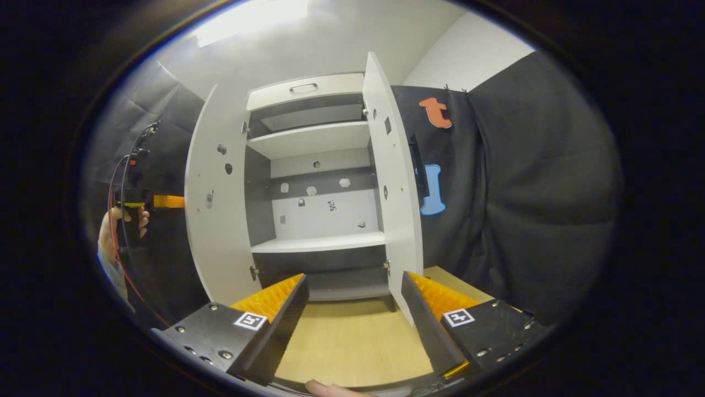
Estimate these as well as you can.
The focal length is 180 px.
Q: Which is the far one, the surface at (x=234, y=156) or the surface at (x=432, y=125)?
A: the surface at (x=432, y=125)
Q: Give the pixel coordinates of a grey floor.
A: no grey floor visible
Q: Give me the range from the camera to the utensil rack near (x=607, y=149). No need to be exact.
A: no utensil rack visible
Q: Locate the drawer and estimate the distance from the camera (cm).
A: (x=305, y=91), 48 centimetres
